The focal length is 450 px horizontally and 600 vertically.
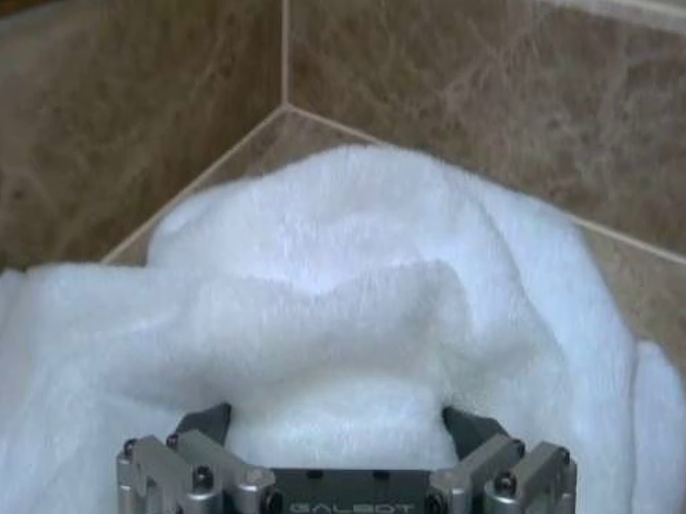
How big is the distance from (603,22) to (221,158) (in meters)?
0.285

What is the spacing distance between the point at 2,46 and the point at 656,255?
0.428 m

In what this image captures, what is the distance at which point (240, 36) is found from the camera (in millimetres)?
357

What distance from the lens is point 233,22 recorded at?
0.346m

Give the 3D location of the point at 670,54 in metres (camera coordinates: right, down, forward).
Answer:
(0.211, -0.098, 0.309)

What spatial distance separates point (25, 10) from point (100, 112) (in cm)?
5.5

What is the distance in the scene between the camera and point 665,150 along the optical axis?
0.329 m

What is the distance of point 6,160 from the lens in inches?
8.44

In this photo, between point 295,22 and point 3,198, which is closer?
point 3,198

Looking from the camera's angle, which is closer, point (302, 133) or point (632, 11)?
point (632, 11)

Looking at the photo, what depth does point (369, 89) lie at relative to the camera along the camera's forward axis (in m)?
0.402

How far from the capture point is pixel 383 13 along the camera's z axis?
37.3 centimetres

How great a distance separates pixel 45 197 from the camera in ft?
0.776

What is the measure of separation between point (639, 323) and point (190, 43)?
33.3cm

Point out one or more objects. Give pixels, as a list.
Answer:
- towel (323, 333)

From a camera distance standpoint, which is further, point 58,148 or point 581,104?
point 581,104

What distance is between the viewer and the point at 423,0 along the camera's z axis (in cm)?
35.8

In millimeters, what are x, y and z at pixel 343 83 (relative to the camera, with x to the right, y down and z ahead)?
(0, -117, 410)
